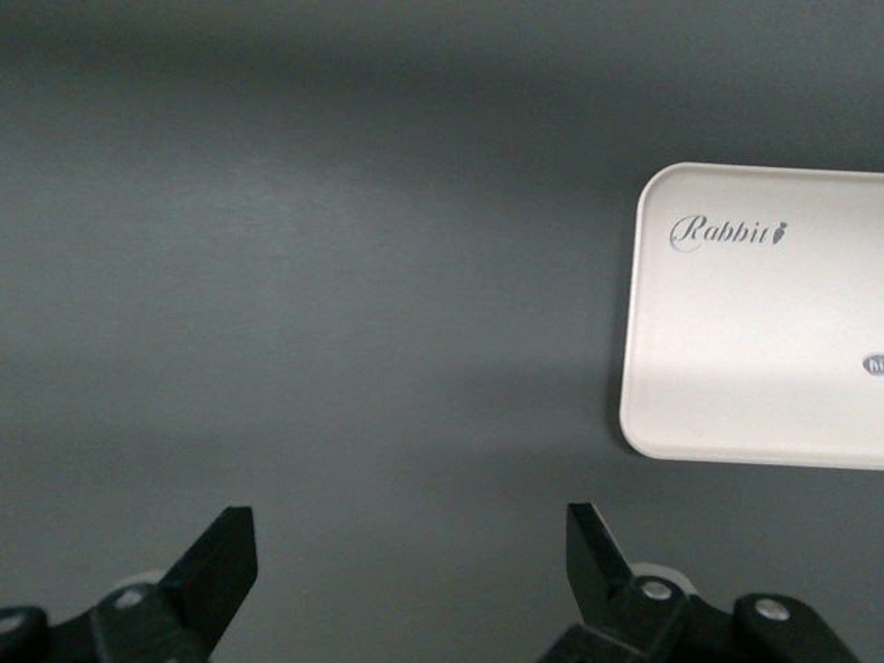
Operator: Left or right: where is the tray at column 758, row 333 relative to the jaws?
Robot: It's right for the tray at column 758, row 333.
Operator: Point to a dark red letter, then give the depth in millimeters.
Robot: I can't see the dark red letter here.
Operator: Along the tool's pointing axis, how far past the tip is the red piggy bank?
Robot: I can't answer that: there isn't a red piggy bank in the photo.
